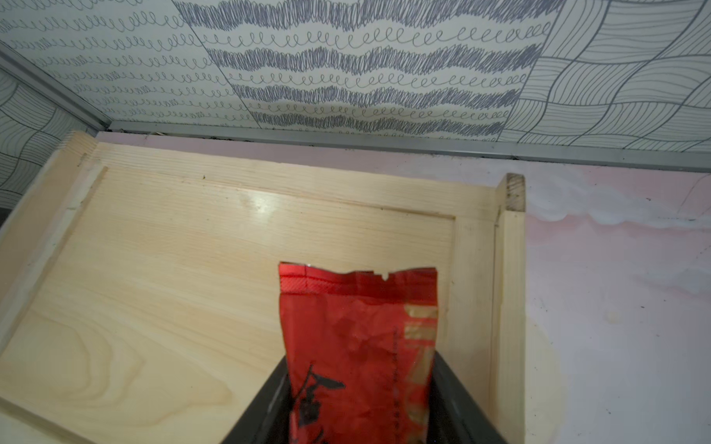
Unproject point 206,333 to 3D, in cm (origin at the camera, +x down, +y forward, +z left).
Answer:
(5.7, 14.5, 8.2)

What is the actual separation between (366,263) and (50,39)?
60.7 centimetres

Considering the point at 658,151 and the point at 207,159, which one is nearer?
the point at 207,159

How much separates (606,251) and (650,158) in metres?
0.159

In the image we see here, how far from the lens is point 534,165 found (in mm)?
365

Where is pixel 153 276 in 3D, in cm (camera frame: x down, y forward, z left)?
(3.1, 16.3, 12.4)

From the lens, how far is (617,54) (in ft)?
0.853

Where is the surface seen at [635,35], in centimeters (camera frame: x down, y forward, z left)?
(-16.5, 24.2, -26.6)

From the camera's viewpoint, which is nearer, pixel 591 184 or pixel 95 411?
pixel 95 411

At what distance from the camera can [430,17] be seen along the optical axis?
26.3 centimetres

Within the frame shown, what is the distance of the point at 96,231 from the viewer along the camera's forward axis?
181mm

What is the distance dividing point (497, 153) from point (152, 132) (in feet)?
2.130

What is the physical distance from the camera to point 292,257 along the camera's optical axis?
0.151 meters

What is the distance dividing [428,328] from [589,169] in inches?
16.08

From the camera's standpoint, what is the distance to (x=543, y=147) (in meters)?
0.386

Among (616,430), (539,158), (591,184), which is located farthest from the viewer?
(539,158)

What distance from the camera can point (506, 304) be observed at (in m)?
0.113

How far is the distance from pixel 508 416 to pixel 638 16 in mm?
336

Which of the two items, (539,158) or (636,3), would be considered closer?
(636,3)

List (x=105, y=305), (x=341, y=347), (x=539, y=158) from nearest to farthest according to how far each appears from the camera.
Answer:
(x=341, y=347) → (x=105, y=305) → (x=539, y=158)

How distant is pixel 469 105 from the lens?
1.150 feet

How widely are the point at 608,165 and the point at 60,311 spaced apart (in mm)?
578

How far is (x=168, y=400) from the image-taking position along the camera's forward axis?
0.137 m
